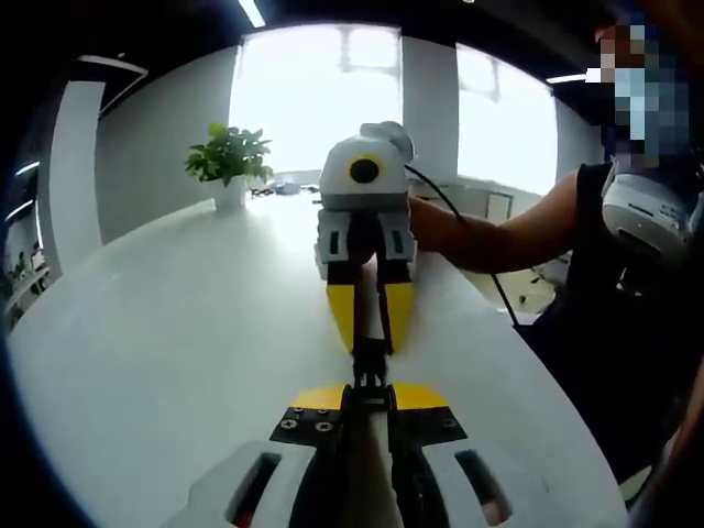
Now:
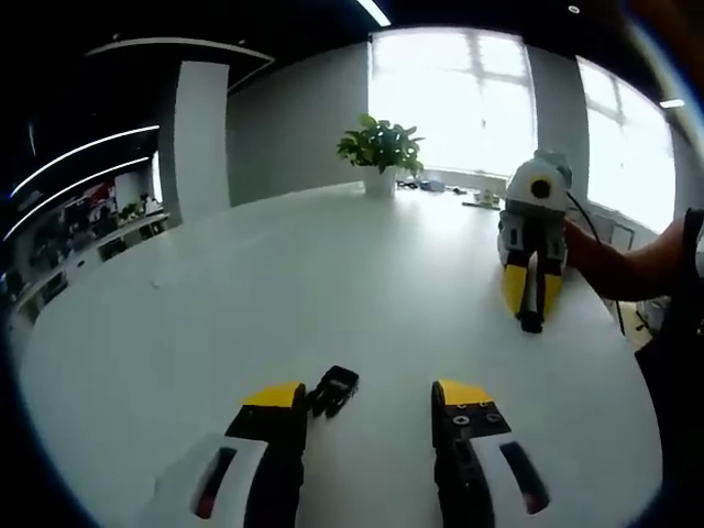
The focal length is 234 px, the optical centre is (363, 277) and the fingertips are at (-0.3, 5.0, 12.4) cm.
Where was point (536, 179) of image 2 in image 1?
[356, 160]
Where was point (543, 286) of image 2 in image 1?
[385, 302]
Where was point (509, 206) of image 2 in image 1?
[326, 202]
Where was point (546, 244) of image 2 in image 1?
[383, 242]
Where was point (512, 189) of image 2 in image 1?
[325, 180]
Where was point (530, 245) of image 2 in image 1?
[359, 249]
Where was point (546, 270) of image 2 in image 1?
[386, 277]
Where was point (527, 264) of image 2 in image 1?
[359, 275]
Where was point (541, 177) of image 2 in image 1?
[363, 156]
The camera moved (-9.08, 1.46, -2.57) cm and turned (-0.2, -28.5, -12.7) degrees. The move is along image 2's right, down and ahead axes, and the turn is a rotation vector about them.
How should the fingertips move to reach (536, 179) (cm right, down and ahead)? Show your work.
Match in image 1: (356, 160)
Lens distortion: too large to triangulate
Depth ≈ 18.0 cm
Right of the camera ≈ 18.2 cm
Down from the camera ≈ -10.3 cm
Offset = (right, down, depth) - fingertips = (18.2, -10.3, 18.0) - (-0.3, 5.0, 12.4) = (18.5, -15.3, 5.6) cm
Would the fingertips close on that exact spot? no
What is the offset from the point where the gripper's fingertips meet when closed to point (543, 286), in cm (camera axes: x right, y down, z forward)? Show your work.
Match in image 1: (385, 302)
Lens distortion: too large to triangulate
Depth ≈ 17.4 cm
Right of the camera ≈ 17.2 cm
Down from the camera ≈ 0.9 cm
Offset = (right, down, depth) - fingertips = (17.2, 0.9, 17.4) - (-0.3, 5.0, 12.4) = (17.5, -4.1, 5.0) cm
Would the fingertips close on that exact spot? no
